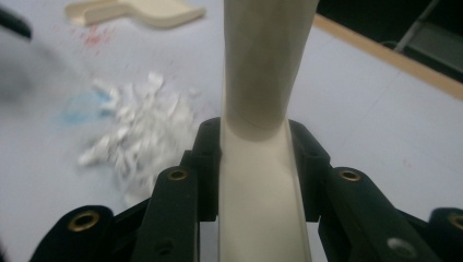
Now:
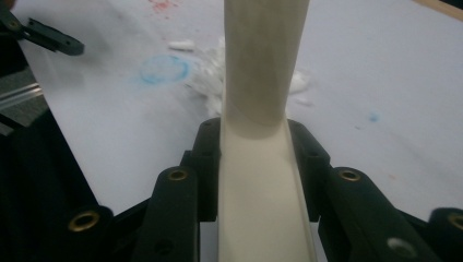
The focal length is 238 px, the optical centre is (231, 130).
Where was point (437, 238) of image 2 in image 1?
on the gripper
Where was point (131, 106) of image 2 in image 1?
[50, 145]
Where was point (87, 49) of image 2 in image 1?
[8, 86]
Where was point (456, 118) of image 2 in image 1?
[352, 139]
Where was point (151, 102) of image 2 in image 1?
[71, 139]
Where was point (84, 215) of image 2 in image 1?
on the gripper
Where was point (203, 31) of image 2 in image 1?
[133, 65]
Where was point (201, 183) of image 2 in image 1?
on the gripper
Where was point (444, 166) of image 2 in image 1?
hidden
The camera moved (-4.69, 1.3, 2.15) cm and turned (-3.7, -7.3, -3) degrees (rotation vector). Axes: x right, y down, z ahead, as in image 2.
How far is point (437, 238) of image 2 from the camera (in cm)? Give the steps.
Same point in image 1: it moves with the camera, so can't triangulate
Depth by eye ≈ 5.7 cm
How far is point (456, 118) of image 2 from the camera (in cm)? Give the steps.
Same point in image 1: (352, 139)
Lens distortion: small
Without the rotation = (352, 139) rotated by (3.7, 7.3, 3) degrees = (393, 131)
Disparity in x = 393 − 456 = -63 px
Pixels from centre = 393 − 231 = 162 px
Depth = (focal length × move right − pixels from centre × move ahead) ÷ disparity = (238 × (-4.69) − 162 × 2.15) ÷ (-63) = (-1116.22 − 348.3) ÷ (-63) = -1464.52 ÷ (-63) = 23.2 cm
